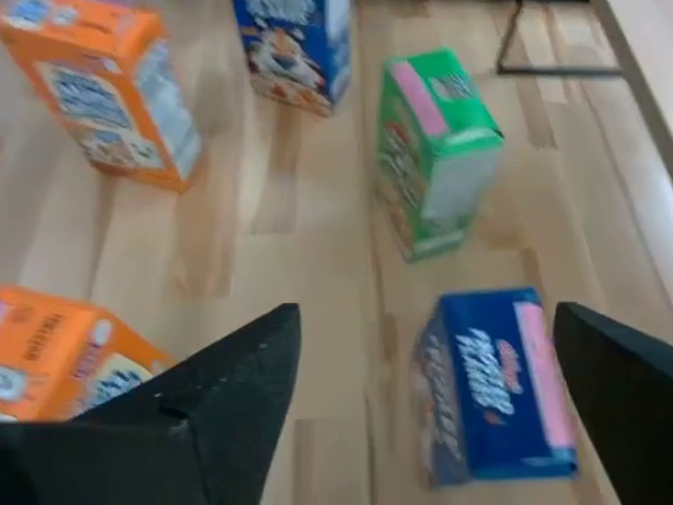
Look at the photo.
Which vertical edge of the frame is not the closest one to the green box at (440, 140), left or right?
left
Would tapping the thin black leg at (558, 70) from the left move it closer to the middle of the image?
no
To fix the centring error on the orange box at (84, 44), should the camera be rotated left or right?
left
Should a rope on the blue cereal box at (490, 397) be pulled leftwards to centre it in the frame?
yes
